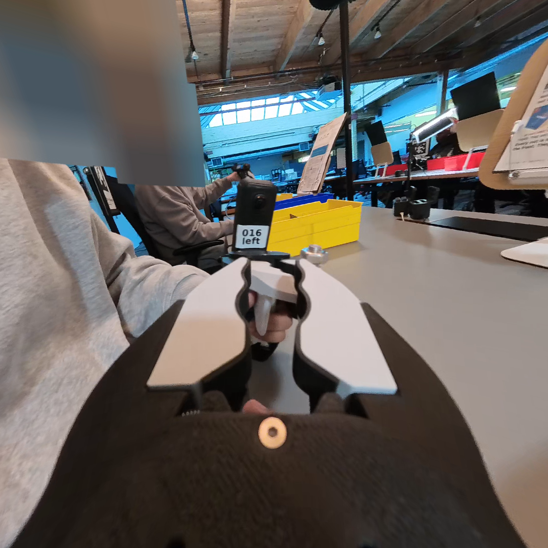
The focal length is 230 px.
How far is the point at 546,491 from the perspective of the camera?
0.452 feet

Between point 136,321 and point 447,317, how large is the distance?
0.41 m

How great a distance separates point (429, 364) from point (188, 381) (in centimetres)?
25.7

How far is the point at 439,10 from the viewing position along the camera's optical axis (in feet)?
14.06

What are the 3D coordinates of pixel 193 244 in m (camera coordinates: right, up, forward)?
(-0.380, 0.139, 1.092)

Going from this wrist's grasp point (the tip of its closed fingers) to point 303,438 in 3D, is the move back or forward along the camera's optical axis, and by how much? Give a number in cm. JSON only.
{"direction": "back", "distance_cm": 9.6}

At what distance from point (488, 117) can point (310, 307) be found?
231.2cm

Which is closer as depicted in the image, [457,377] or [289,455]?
[289,455]

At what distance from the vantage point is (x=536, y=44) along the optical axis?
4.81 meters

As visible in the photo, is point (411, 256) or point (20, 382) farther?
point (411, 256)

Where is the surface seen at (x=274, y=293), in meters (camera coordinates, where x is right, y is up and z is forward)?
(0.000, -0.014, 0.162)

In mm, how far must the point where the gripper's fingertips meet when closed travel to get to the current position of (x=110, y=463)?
113

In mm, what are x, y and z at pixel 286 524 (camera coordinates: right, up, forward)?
(2, -42, 39)

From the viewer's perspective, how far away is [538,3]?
13.851 feet

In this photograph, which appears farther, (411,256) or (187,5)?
(187,5)

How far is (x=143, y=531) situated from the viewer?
38 mm

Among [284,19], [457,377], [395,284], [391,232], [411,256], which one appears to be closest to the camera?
[457,377]

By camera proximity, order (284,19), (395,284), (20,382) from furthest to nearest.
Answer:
1. (284,19)
2. (395,284)
3. (20,382)

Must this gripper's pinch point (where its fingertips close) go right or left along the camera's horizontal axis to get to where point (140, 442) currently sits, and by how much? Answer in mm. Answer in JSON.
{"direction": "left", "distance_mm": 28}

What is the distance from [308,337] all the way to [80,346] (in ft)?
0.88

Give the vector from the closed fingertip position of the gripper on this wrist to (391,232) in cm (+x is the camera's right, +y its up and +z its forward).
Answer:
(34.1, 11.3, 52.2)

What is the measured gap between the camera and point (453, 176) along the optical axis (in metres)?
1.76

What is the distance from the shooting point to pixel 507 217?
60.5 centimetres

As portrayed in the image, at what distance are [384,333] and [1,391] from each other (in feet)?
0.83

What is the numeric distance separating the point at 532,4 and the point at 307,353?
8102mm

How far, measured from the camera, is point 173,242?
1108 millimetres

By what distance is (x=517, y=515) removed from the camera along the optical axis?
0.430ft
